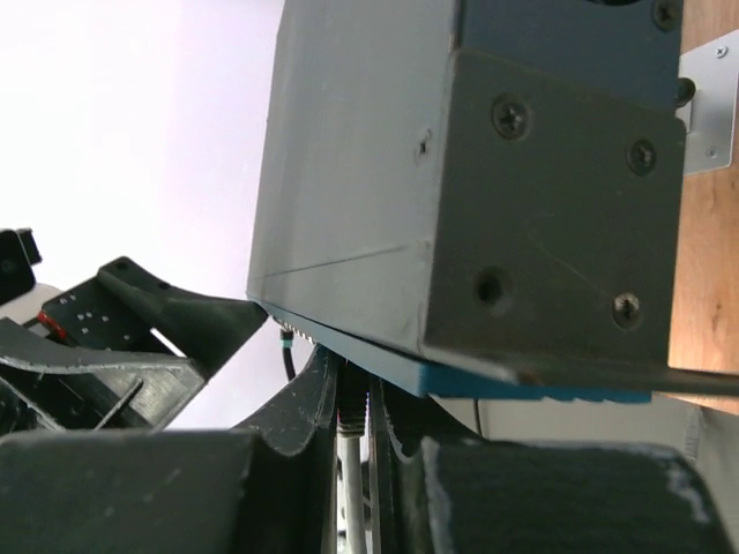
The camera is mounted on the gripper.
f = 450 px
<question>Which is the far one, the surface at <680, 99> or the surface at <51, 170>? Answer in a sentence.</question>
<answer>I'd go with the surface at <51, 170>.</answer>
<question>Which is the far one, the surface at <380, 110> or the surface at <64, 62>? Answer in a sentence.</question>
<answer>I'd go with the surface at <64, 62>.</answer>
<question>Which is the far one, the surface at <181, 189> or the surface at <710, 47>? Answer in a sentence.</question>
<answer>I'd go with the surface at <181, 189>.</answer>
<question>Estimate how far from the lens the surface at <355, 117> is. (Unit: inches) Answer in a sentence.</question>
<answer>I'd estimate 4.3 inches.</answer>
